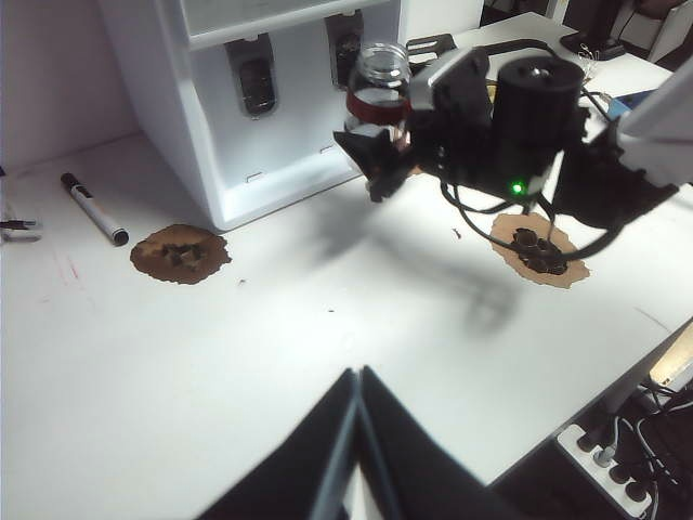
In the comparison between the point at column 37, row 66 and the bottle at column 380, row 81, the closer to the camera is the bottle at column 380, row 81.
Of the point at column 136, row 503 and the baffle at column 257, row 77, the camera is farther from the baffle at column 257, row 77.
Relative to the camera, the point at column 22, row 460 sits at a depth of 0.386 metres.
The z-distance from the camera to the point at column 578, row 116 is 0.369 metres.
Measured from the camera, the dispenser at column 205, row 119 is 0.473 metres away.
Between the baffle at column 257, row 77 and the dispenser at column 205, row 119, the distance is 0.066 metres.
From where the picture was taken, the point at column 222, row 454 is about 0.390 metres away.
